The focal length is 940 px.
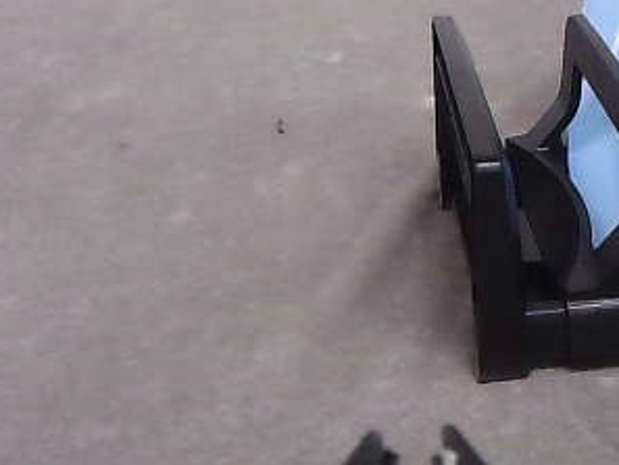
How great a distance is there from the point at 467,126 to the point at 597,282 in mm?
64

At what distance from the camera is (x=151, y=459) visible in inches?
11.34

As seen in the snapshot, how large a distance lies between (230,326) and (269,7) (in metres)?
0.331

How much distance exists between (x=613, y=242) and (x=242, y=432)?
12.9cm

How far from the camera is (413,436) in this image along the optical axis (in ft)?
0.920

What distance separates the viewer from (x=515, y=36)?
53.1cm

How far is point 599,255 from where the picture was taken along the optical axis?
0.295 m

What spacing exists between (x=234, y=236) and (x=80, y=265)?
60 mm

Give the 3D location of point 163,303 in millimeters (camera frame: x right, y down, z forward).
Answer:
(-53, 26, 355)

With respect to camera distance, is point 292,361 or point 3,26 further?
point 3,26

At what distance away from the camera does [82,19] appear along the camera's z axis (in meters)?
0.629

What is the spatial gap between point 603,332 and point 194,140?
242 mm

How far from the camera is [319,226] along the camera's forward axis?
1.267 feet

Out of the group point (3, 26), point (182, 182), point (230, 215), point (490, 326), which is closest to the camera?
point (490, 326)

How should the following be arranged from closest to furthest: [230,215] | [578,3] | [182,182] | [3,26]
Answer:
[230,215]
[182,182]
[578,3]
[3,26]

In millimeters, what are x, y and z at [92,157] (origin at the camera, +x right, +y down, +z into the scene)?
(-101, -35, 462)

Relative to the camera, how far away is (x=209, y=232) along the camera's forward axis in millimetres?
392

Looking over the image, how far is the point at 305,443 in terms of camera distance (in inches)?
11.22

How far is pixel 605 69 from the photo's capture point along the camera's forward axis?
305 millimetres

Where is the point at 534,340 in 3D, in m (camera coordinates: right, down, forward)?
(0.071, 0.034, 0.294)

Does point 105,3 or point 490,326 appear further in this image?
point 105,3

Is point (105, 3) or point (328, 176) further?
point (105, 3)

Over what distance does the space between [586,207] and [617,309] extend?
0.174 ft
